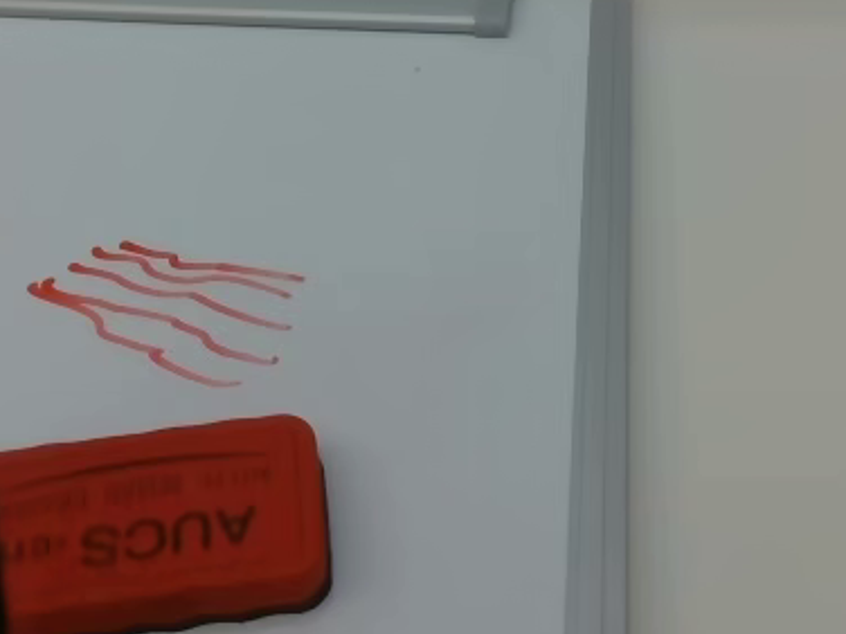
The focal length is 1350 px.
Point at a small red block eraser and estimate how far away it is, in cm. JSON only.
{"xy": [151, 527], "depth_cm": 38.5}
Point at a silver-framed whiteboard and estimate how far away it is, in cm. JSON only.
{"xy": [410, 136], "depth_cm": 53.5}
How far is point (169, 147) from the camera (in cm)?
53.8
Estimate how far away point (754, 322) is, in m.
0.466
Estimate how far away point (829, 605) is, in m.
0.392
